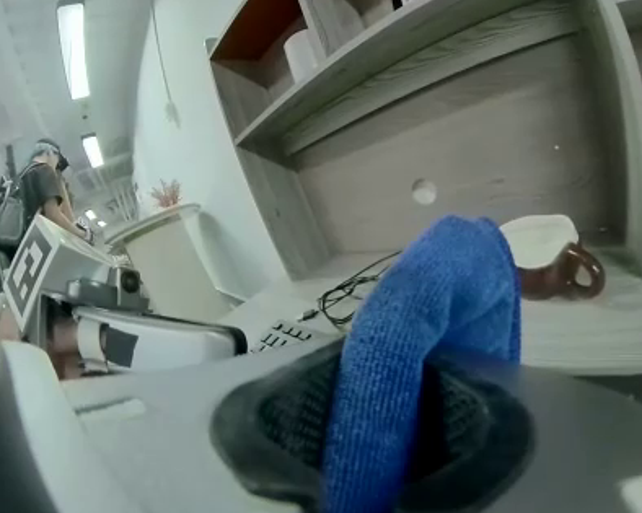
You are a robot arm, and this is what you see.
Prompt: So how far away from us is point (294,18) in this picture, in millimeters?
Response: Roughly 379 millimeters from the viewpoint.

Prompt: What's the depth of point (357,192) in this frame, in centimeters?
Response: 50.6 centimeters from the camera.

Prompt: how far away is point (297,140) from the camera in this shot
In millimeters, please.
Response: Looks like 534 millimeters.

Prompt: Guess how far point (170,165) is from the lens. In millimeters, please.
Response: Roughly 1675 millimeters.

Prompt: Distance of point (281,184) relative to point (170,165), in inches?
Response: They're about 62.3 inches apart.

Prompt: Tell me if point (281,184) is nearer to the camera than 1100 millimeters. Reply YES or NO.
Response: YES

